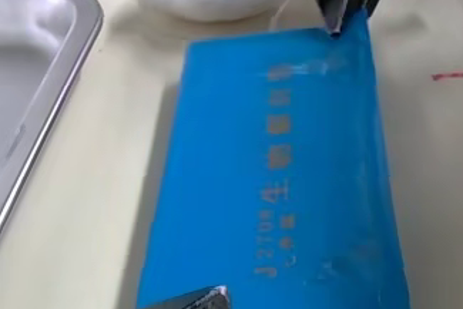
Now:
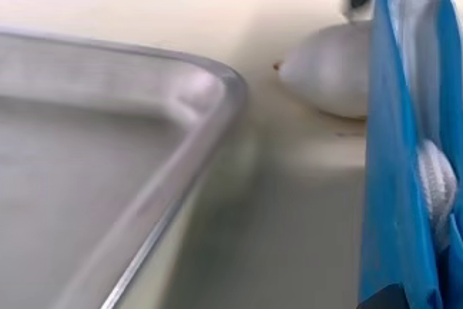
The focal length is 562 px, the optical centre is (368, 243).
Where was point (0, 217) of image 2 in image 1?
out of view
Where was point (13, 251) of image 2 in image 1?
out of view
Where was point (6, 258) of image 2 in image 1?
out of view
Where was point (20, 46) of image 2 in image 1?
out of view
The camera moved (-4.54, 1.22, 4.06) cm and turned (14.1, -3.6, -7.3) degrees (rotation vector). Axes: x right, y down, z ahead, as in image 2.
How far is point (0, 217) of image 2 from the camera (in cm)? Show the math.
Same point in image 1: out of view, so can't triangulate
Depth ≈ 19.9 cm
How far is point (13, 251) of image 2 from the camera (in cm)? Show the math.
Same point in image 1: out of view, so can't triangulate
Depth ≈ 18.4 cm
